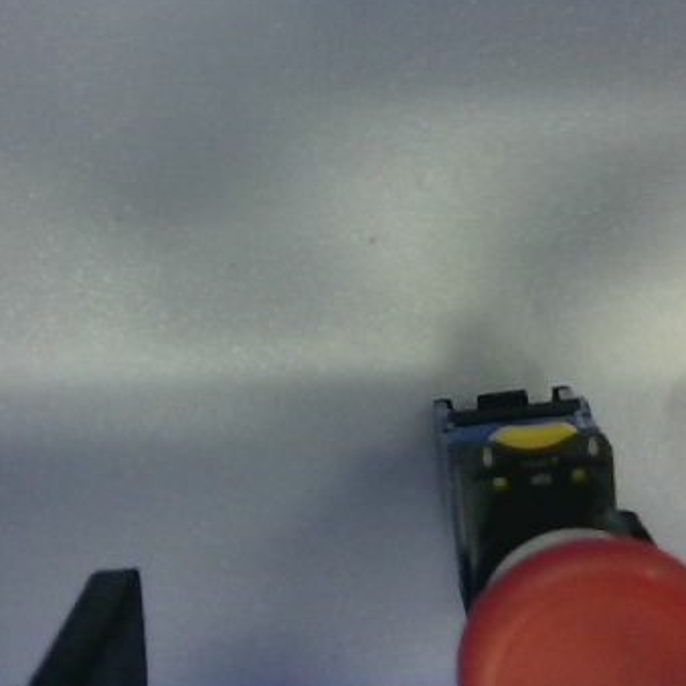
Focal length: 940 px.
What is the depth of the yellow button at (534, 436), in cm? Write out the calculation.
Actual size ≈ 1.6 cm
Opposite edges: (492, 441), (575, 433)
Size in pixels = sqrt((575 - 492)^2 + (441 - 433)^2) = 83 px
Depth = focal length * actual size / size in pixels = 940 * 1.6 / 83 = 18.1 cm
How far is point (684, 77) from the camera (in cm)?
20.5
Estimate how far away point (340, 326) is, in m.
0.201
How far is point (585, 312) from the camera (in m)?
0.208
